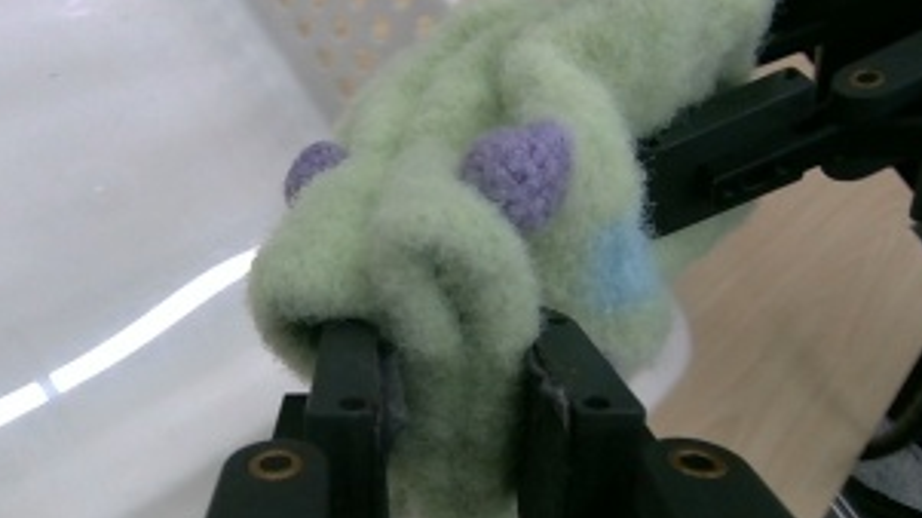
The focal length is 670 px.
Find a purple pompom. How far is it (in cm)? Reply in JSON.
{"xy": [516, 167], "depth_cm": 8.2}
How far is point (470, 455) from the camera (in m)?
0.092
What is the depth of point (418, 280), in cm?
8.3
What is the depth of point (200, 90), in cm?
25.3
